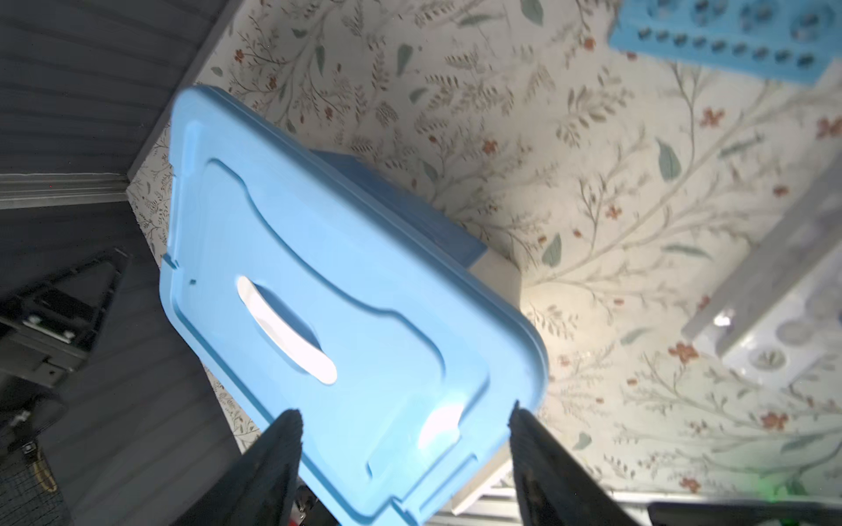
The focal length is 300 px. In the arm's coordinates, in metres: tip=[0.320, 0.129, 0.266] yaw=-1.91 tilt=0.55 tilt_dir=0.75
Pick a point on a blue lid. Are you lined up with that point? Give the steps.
Blue lid: pixel (331, 316)
Spot straight below the gripper: (469, 329)
Error right in the image: about -0.096 m
Error up in the image: about -0.014 m, ignoring height (the point only appears above the landing spot because of the viewpoint)
Image right, in the arm's axes = (cos(yaw), sin(yaw)) = (cos(-1.91), sin(-1.91)) = (-0.333, -0.943)
Image up, in the arm's axes = (-sin(yaw), cos(yaw)) = (0.943, -0.333)
Move = error right * image right + error up * image up = -0.096 * (-0.333, -0.943) + (-0.014) * (0.943, -0.333) = (0.019, 0.095) m
New position = tip + move = (0.320, 0.129) + (0.019, 0.095) = (0.339, 0.224) m
Distance to move = sqrt(0.019^2 + 0.095^2) = 0.097 m
Lined up (within 0.02 m)? 0.097 >= 0.02, so no
